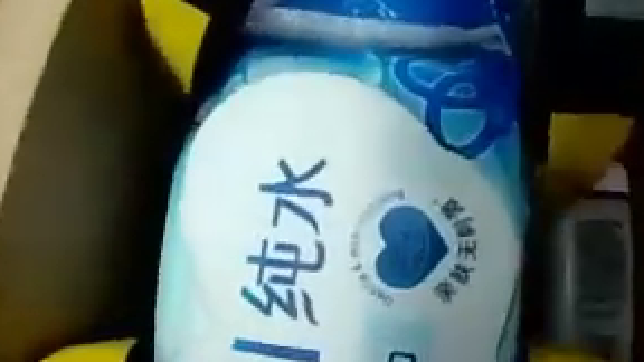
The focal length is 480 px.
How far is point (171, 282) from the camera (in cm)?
10.0
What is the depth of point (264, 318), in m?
0.091
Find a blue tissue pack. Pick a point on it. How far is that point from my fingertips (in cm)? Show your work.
Where the fingertips would meet: pixel (308, 331), depth: about 12.4 cm
Blue tissue pack: pixel (334, 327), depth: about 8.9 cm
Ahead = object depth - fingertip depth = 8.9 - 12.4 = -3.5 cm
Right of the fingertips: about 0.6 cm
Down from the fingertips: about -1.5 cm
Straight-line distance = sqrt(ahead^2 + right^2 + down^2) = sqrt((-3.5)^2 + 0.6^2 + (-1.5)^2) = 3.9 cm
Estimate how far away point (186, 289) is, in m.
0.097
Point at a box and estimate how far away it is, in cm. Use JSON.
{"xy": [16, 208], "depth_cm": 8.5}
